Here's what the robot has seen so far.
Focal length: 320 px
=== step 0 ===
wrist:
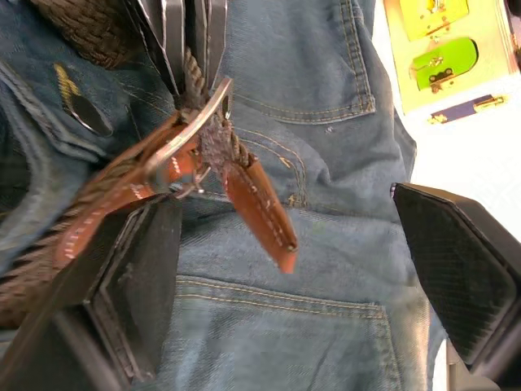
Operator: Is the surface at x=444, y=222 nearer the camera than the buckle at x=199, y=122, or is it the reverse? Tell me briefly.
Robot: The surface at x=444, y=222 sits closer.
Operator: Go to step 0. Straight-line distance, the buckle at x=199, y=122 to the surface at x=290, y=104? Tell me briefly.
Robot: I get 15 centimetres.
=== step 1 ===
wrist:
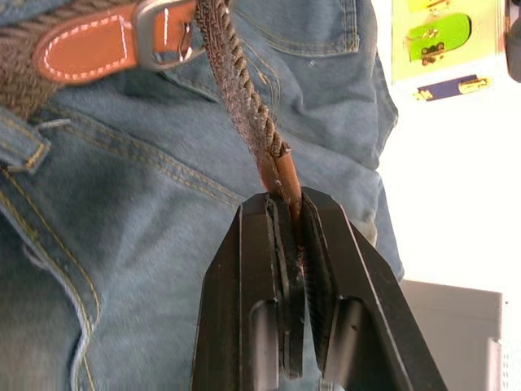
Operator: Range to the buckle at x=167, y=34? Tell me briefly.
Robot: The buckle at x=167, y=34 sits about 12 centimetres away.
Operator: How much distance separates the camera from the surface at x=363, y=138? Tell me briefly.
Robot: Somewhere near 27 centimetres.
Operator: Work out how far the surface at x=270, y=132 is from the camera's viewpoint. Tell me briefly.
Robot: It's roughly 8 centimetres from the lens.
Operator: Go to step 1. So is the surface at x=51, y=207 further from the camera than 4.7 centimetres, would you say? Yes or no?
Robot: Yes.
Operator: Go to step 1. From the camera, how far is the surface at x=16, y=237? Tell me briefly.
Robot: It's 11 centimetres away.
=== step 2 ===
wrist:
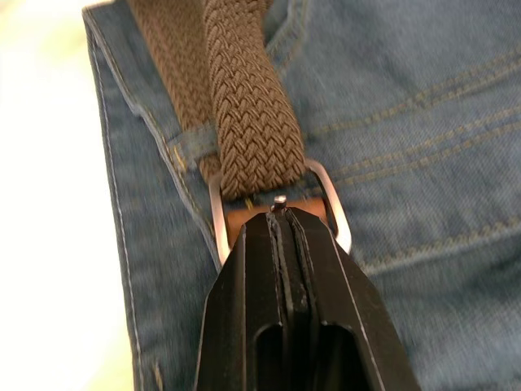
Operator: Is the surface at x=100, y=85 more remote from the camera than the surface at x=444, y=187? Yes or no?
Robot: Yes.
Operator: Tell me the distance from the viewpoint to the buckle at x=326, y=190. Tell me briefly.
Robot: The buckle at x=326, y=190 sits about 10 centimetres away.
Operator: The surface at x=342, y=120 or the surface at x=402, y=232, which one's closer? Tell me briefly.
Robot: The surface at x=402, y=232, it seems.
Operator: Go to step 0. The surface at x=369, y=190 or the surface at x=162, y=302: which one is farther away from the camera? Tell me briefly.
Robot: Probably the surface at x=369, y=190.
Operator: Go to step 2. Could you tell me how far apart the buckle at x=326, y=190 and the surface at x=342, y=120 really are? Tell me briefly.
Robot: Roughly 3 centimetres in a straight line.
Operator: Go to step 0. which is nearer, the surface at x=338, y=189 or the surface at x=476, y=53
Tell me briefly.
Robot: The nearer one is the surface at x=338, y=189.
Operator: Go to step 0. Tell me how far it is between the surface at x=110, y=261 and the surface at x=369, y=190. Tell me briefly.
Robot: The distance is about 22 centimetres.
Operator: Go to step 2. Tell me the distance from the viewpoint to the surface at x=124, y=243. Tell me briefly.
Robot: Close to 10 centimetres.
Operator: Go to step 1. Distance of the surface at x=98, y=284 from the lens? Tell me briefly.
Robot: Roughly 12 centimetres from the viewpoint.
